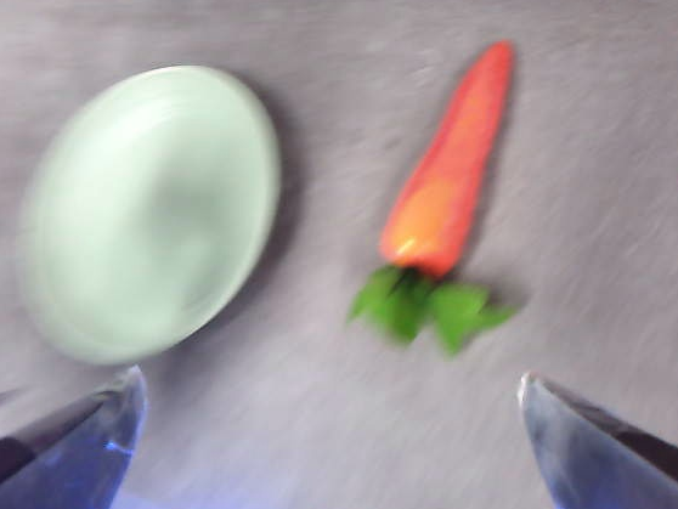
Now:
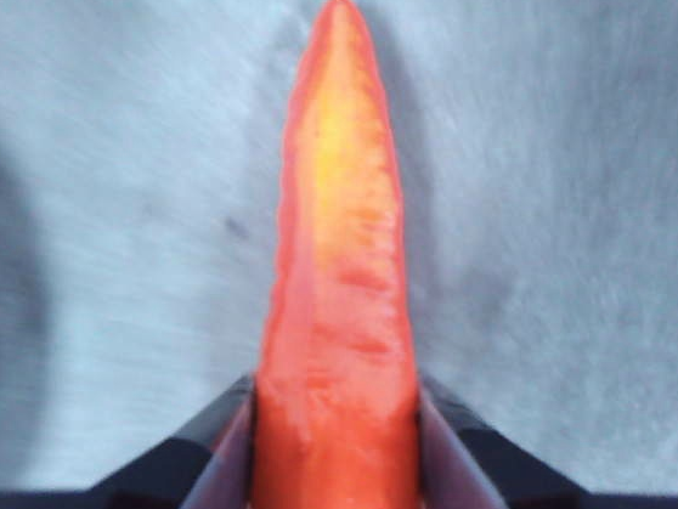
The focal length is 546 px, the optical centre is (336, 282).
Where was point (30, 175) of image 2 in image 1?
[305, 123]
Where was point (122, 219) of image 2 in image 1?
[343, 141]
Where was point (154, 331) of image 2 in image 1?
[352, 192]
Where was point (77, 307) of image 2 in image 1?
[318, 182]
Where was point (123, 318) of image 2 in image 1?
[339, 187]
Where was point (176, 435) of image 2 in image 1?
on the gripper
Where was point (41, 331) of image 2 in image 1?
[301, 192]
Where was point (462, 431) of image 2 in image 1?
on the gripper
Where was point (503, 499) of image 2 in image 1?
on the gripper
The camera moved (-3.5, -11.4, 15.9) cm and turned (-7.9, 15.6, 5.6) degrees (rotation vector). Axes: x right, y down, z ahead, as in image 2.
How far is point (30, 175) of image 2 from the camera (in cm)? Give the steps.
In image 1: (305, 123)
Lens distortion: small
Corrected for the turn = (305, 123) rotated by (7.9, -15.6, -5.6) degrees = (122, 36)
Disparity in y = 36 - 175 = -139 px
Pixels from centre = 36 - 282 = -246 px
Depth = (focal length × move down - pixels from centre × move ahead) / disparity = (546 × (-11.4) - (-246) × 15.9) / (-139) = (-6224.4 - (-3911.4)) / (-139) = -2313 / (-139) = 16.6 cm
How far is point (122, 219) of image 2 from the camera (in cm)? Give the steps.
In image 1: (343, 141)
Lens distortion: small
Corrected for the turn = (343, 141) rotated by (7.9, -15.6, -5.6) degrees = (168, 57)
Disparity in y = 57 - 219 = -162 px
Pixels from centre = 57 - 282 = -225 px
Depth = (focal length × move down - pixels from centre × move ahead) / disparity = (546 × (-11.4) - (-225) × 15.9) / (-162) = (-6224.4 - (-3577.5)) / (-162) = -2646.9 / (-162) = 16.3 cm
